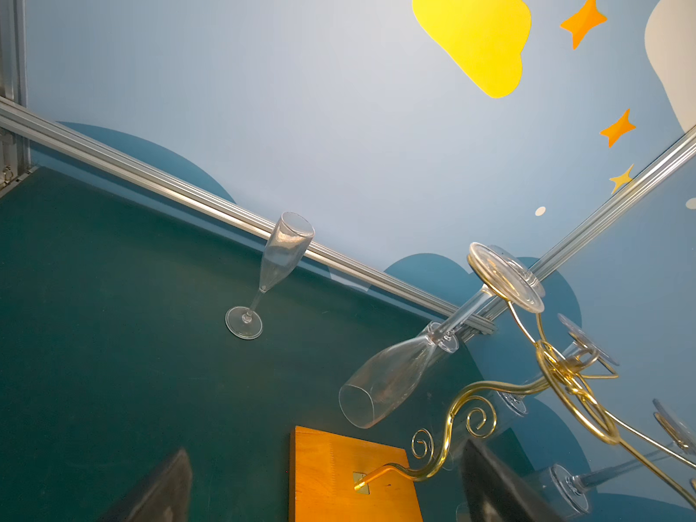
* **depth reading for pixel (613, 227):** 32.1 inches
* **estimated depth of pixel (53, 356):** 11.9 inches
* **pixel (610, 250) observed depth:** 31.5 inches
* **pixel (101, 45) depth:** 16.8 inches
